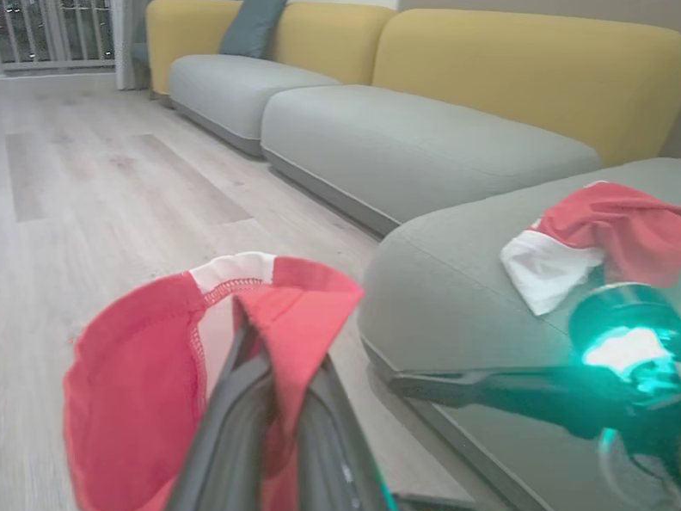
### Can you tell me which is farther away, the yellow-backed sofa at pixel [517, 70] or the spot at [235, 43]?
spot at [235, 43]

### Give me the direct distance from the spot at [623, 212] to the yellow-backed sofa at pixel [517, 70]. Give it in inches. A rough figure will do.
48

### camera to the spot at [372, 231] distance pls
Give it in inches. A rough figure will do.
59

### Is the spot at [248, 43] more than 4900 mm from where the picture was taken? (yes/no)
no

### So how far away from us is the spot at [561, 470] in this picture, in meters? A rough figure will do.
0.55

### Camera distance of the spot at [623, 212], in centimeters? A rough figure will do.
56

